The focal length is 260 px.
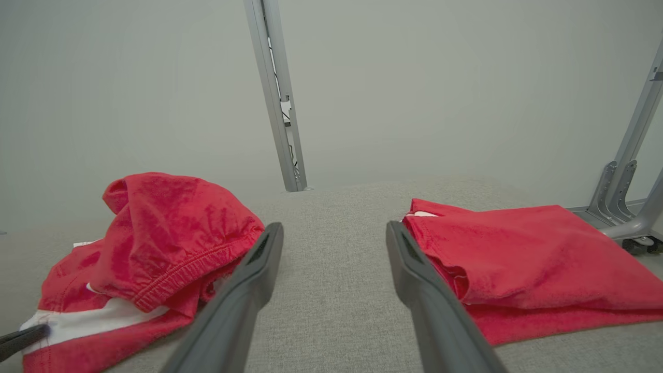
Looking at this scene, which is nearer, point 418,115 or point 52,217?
point 418,115

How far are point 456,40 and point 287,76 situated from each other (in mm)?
421

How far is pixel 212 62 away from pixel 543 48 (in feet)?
2.692

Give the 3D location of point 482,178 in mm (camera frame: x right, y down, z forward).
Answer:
(272, -14, 450)

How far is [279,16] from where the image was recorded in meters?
0.589

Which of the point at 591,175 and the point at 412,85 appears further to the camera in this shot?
the point at 591,175

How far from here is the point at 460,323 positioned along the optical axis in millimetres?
62

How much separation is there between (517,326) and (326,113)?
1.976ft

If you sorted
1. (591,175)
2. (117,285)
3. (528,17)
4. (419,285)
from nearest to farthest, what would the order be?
(419,285) → (117,285) → (528,17) → (591,175)

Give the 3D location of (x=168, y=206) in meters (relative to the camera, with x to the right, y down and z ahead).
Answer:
(-0.131, 0.016, 0.208)

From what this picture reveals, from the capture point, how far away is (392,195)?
16.21 inches

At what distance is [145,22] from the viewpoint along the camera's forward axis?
1.880ft

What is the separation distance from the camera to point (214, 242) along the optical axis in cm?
21.6

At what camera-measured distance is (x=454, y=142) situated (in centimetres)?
72.1

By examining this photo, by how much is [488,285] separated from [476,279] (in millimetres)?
11

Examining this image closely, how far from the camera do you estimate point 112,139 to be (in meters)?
0.682

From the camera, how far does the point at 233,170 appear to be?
0.739m

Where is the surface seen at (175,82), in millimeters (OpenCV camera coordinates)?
(-382, -261, 631)

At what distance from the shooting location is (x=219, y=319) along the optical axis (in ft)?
0.206

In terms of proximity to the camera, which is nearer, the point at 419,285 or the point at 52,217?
the point at 419,285

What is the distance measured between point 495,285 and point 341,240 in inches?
6.41

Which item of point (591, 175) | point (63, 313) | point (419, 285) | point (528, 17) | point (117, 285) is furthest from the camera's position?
point (591, 175)

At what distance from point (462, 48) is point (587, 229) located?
52.4 centimetres
